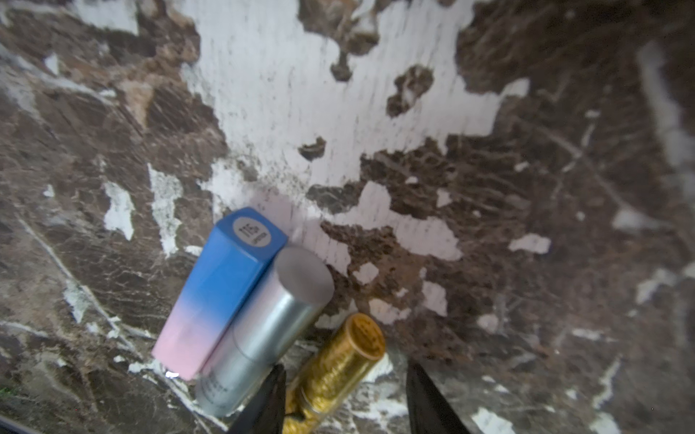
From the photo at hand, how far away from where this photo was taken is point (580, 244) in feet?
0.24

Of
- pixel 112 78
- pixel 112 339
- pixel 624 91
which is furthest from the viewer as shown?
pixel 112 339

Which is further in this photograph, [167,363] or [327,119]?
[167,363]

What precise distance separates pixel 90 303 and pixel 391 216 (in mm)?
162

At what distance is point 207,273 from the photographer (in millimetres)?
80

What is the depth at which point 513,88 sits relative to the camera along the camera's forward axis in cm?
6.5

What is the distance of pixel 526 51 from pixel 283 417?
12.7 centimetres

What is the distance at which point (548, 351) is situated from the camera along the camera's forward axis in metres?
0.09

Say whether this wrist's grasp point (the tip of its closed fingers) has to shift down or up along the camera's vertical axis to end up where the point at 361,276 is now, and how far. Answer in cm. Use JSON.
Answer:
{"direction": "up", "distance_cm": 3.0}

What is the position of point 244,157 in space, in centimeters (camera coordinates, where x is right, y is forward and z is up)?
(-3.5, 8.6, 2.0)

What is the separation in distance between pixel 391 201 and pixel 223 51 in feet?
0.23

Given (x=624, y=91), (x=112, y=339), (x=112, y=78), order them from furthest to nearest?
(x=112, y=339)
(x=112, y=78)
(x=624, y=91)

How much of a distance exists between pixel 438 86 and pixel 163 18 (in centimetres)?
8.6

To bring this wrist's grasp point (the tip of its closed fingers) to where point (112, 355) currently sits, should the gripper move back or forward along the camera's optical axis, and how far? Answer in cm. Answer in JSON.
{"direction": "forward", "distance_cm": 4.4}

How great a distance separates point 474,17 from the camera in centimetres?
6.2

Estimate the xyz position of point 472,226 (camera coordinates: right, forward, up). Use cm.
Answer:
(4.1, 7.9, -0.3)

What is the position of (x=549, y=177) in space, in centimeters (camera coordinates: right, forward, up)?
(5.9, 7.0, 1.1)

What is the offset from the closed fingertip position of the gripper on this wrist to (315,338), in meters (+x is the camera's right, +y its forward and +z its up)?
(-0.013, 0.011, 0.001)

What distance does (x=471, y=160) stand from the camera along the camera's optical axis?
0.07 m

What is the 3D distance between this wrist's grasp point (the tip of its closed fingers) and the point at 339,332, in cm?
1.6

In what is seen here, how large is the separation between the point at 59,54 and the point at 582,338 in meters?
0.21

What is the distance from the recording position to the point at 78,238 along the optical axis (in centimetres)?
11.4

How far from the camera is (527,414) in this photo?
0.323ft

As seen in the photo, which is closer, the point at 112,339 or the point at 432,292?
the point at 432,292

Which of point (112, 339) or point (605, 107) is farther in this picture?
point (112, 339)

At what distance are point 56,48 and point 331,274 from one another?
12.2 cm

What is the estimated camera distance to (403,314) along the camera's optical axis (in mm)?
94
